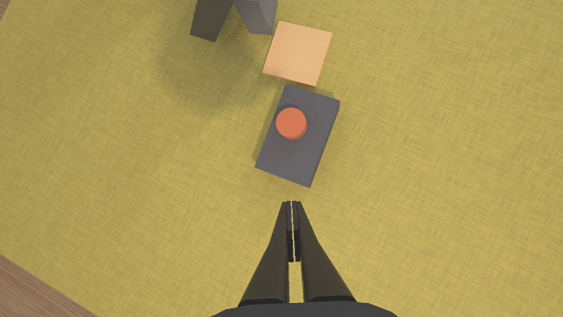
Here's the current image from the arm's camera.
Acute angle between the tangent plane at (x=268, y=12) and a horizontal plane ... 90 degrees
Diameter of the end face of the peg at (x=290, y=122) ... 35 mm
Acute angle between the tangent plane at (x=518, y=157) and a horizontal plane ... 0 degrees
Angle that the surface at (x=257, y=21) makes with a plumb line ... 0 degrees
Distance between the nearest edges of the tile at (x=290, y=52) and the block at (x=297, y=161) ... 14 mm
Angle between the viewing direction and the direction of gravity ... 11 degrees
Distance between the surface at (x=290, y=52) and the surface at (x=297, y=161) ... 152 mm
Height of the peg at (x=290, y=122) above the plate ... 18 mm
